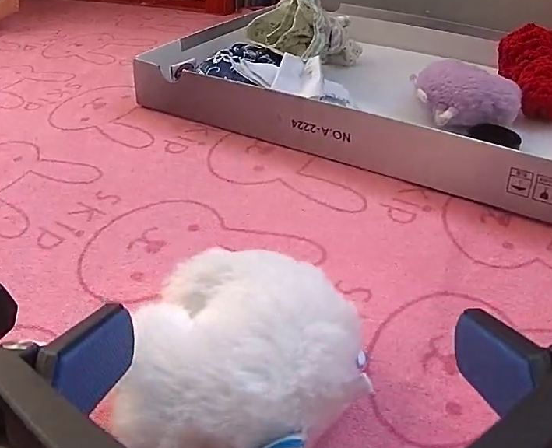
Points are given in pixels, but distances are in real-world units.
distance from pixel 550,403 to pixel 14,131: 374 mm.
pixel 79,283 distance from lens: 242 mm.
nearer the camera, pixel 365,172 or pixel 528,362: Pixel 528,362.
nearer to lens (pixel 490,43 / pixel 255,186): Pixel 255,186.
